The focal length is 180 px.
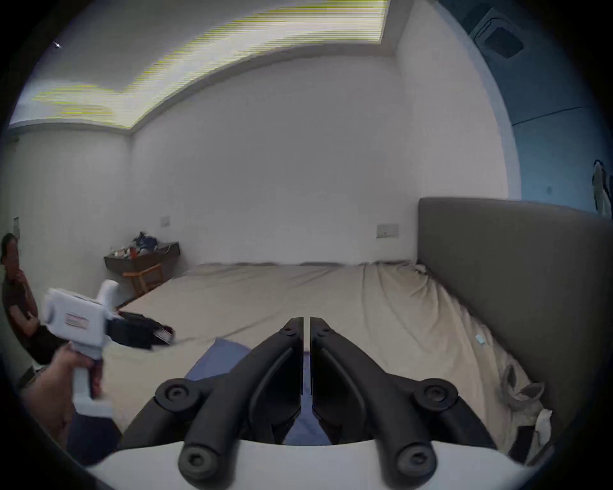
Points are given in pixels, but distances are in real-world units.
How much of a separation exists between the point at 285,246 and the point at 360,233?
1.950ft

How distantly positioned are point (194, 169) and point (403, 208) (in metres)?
1.853

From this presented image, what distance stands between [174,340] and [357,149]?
5.155 feet

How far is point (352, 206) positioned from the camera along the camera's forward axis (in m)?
1.292

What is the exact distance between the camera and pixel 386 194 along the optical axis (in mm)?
1227

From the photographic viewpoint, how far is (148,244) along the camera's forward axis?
1.518 metres

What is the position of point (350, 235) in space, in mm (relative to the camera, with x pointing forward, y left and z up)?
(1346, -336, 73)

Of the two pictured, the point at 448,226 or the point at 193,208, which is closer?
the point at 448,226

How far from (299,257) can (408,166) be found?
1.123 meters

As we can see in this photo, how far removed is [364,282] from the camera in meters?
1.040

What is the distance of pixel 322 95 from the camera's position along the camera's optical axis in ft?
3.634

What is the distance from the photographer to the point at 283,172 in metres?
1.308

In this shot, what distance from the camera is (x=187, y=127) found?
1313 millimetres

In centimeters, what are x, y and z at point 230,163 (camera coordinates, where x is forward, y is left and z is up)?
(134.9, 63.5, 69.0)

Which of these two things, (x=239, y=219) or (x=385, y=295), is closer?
(x=385, y=295)

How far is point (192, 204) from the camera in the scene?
149.6cm

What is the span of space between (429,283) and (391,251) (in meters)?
0.464

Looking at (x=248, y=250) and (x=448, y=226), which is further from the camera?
(x=248, y=250)

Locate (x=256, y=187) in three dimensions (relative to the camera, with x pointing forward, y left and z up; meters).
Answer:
(1.365, 0.394, 0.466)

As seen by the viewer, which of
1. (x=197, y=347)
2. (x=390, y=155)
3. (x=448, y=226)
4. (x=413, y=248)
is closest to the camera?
(x=197, y=347)

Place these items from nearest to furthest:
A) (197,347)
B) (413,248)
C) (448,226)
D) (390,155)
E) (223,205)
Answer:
1. (197,347)
2. (448,226)
3. (390,155)
4. (413,248)
5. (223,205)

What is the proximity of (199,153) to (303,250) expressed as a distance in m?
1.334

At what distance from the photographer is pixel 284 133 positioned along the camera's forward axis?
123.0cm
